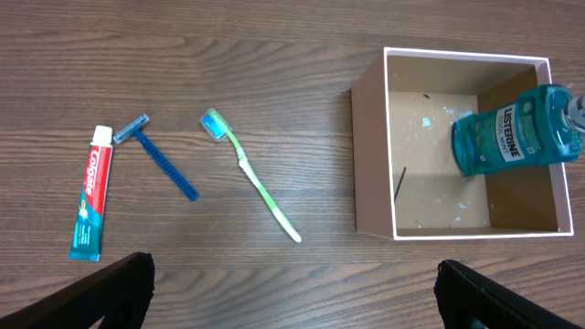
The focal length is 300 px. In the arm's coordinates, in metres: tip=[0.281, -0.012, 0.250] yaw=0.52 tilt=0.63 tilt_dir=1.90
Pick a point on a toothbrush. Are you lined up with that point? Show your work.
Toothbrush: at (214, 123)
Where the gripper would land if it went straight down: (262, 229)
Error right in the picture ≈ -0.059 m
Error up in the picture ≈ 0.122 m
Picture right, in the arm's axes = (cos(yaw), sin(yaw)) = (cos(0.52), sin(0.52)) = (0.868, 0.497)
Picture up, in the arm's axes = (-sin(yaw), cos(yaw)) = (-0.497, 0.868)
Move = error right · picture right + error up · picture up = -0.059 · (0.868, 0.497) + 0.122 · (-0.497, 0.868) = (-0.112, 0.077) m
New position = tip + move = (0.281, -0.012) + (-0.112, 0.077) = (0.169, 0.065) m
Length of the move = √((-0.112)² + 0.077²) = 0.136 m
Lined up (within 0.02 m)? 0.136 ≥ 0.02, so no
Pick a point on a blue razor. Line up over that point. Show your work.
Blue razor: at (132, 129)
Where the gripper would land if it went straight down: (262, 229)
Error right in the picture ≈ -0.147 m
Error up in the picture ≈ 0.111 m
Picture right, in the arm's axes = (cos(yaw), sin(yaw)) = (cos(0.52), sin(0.52)) = (0.868, 0.497)
Picture up, in the arm's axes = (-sin(yaw), cos(yaw)) = (-0.497, 0.868)
Move = error right · picture right + error up · picture up = -0.147 · (0.868, 0.497) + 0.111 · (-0.497, 0.868) = (-0.183, 0.023) m
New position = tip + move = (0.281, -0.012) + (-0.183, 0.023) = (0.098, 0.011) m
Length of the move = √((-0.183)² + 0.023²) = 0.184 m
Lined up before moving (within 0.02 m)? 0.184 ≥ 0.02, so no
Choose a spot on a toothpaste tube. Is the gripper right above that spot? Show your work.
Toothpaste tube: at (84, 251)
Where the gripper would land if it went straight down: (262, 229)
Error right in the picture ≈ -0.188 m
Error up in the picture ≈ -0.023 m
Picture right, in the arm's axes = (cos(yaw), sin(yaw)) = (cos(0.52), sin(0.52)) = (0.868, 0.497)
Picture up, in the arm's axes = (-sin(yaw), cos(yaw)) = (-0.497, 0.868)
Move = error right · picture right + error up · picture up = -0.188 · (0.868, 0.497) + (-0.023) · (-0.497, 0.868) = (-0.152, -0.113) m
New position = tip + move = (0.281, -0.012) + (-0.152, -0.113) = (0.129, -0.125) m
Length of the move = √((-0.152)² + (-0.113)²) = 0.189 m
Lined up (within 0.02 m)? 0.189 ≥ 0.02, so no
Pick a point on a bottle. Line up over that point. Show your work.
Bottle: at (526, 132)
Where the gripper would land if it went straight down: (262, 229)
Error right in the picture ≈ 0.252 m
Error up in the picture ≈ 0.099 m
Picture right, in the arm's axes = (cos(yaw), sin(yaw)) = (cos(0.52), sin(0.52)) = (0.868, 0.497)
Picture up, in the arm's axes = (-sin(yaw), cos(yaw)) = (-0.497, 0.868)
Move = error right · picture right + error up · picture up = 0.252 · (0.868, 0.497) + 0.099 · (-0.497, 0.868) = (0.170, 0.211) m
New position = tip + move = (0.281, -0.012) + (0.170, 0.211) = (0.451, 0.199) m
Length of the move = √(0.170² + 0.211²) = 0.271 m
Lined up before moving (within 0.02 m)? 0.271 ≥ 0.02, so no
